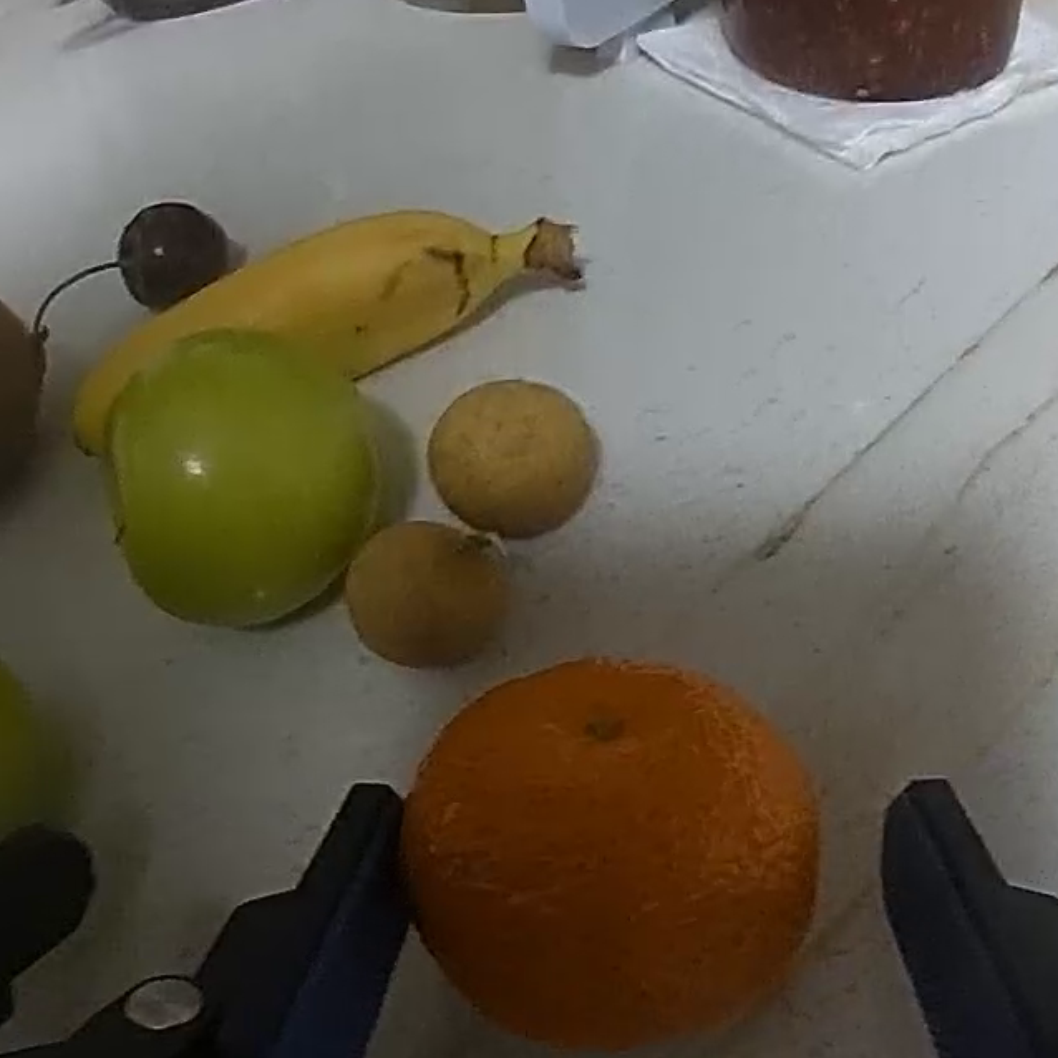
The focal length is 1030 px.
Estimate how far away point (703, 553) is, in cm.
16.8
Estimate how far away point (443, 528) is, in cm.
15.3
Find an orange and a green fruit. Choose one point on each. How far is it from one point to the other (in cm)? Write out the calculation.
Orange: at (609, 833), depth ≈ 9.8 cm
Green fruit: at (239, 445), depth ≈ 14.1 cm
Gap in the image plane ≈ 7.0 cm
Depth gap = 14.1 − 9.8 = 4.3 cm
Straight-line distance = √(gap in the image plane² + depth gap²) = √(7.0² + 4.3²) = 8.2 cm
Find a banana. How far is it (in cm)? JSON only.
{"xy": [368, 287], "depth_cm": 18.7}
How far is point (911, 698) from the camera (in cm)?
14.7
